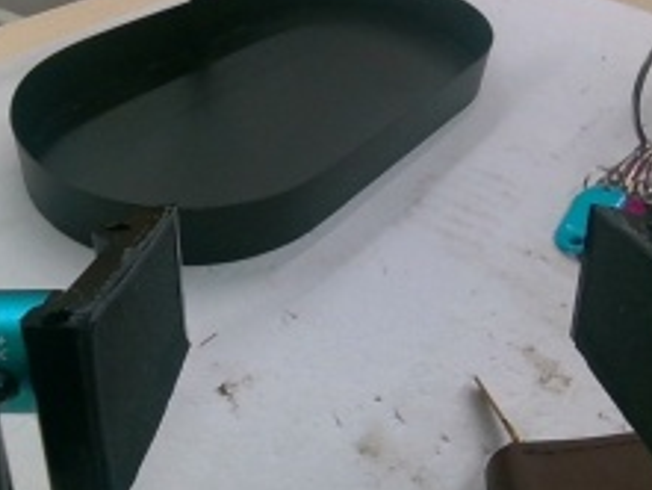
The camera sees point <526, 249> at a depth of 28 cm.
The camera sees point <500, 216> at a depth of 30 cm.
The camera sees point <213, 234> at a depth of 25 cm.
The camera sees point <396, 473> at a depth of 20 cm.
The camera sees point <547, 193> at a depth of 32 cm.
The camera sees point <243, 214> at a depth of 25 cm.
